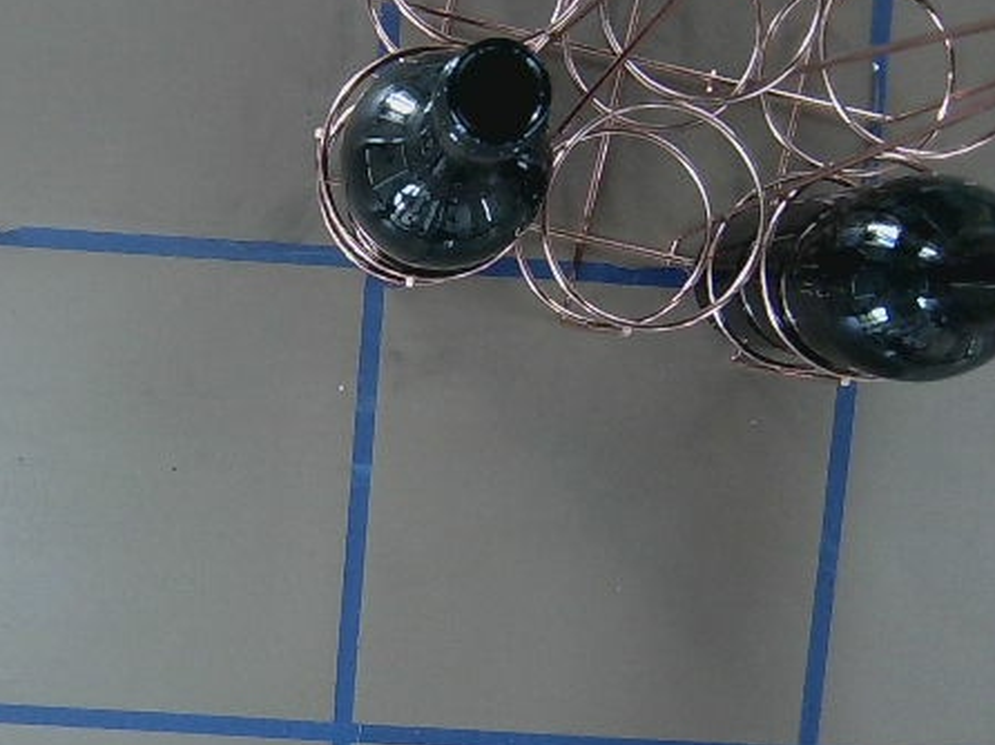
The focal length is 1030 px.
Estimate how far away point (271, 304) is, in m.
0.506
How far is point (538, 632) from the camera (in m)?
0.522
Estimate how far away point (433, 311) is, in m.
0.508
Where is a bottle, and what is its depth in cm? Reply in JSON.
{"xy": [449, 130], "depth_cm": 25.7}
